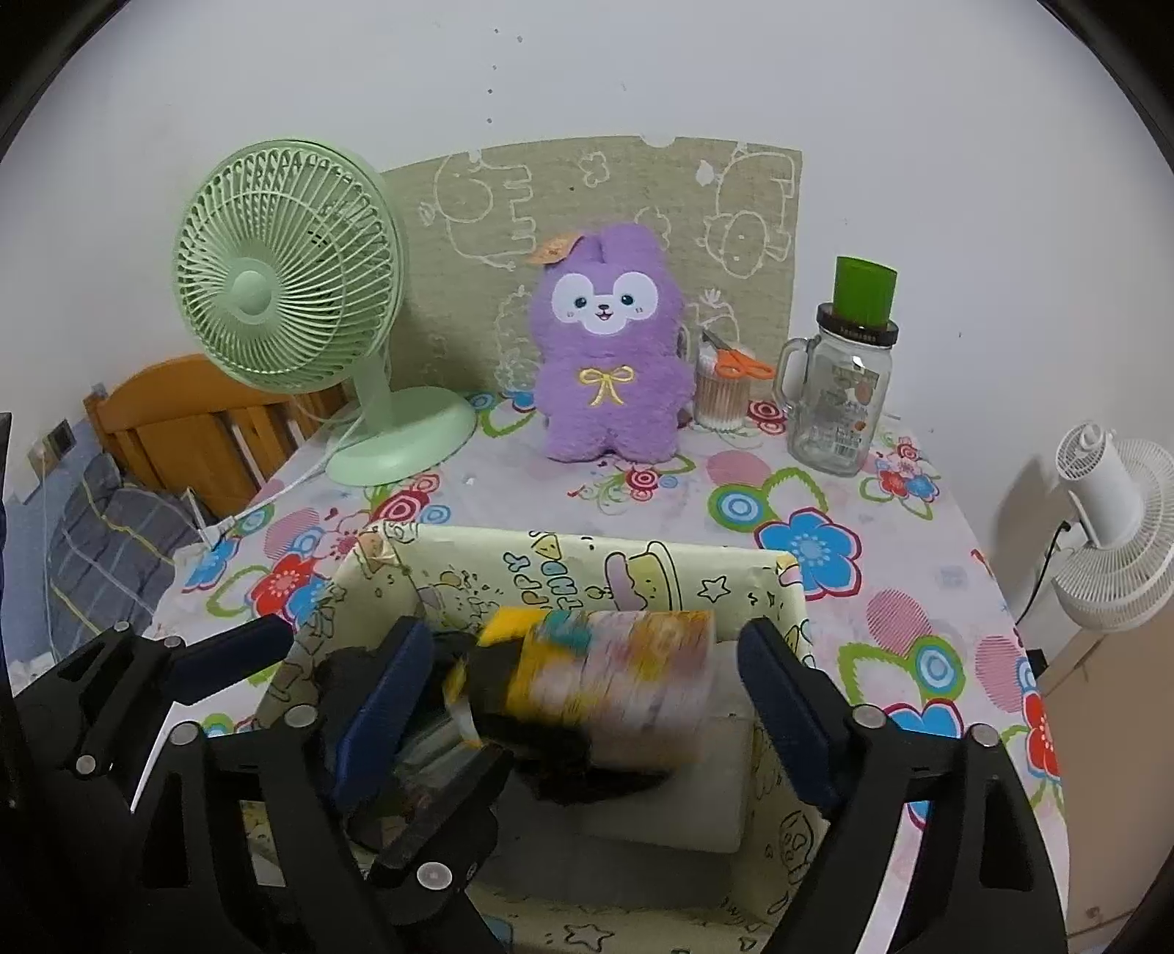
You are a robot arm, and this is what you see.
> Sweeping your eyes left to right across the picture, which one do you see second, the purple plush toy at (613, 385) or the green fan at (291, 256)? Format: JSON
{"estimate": "the purple plush toy"}
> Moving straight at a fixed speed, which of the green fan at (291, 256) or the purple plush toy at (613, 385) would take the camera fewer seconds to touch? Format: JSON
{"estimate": "the green fan"}
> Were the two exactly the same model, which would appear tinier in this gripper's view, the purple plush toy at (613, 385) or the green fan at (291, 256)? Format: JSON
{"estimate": "the purple plush toy"}
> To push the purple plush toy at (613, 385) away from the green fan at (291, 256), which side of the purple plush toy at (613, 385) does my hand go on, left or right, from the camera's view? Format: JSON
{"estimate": "left"}
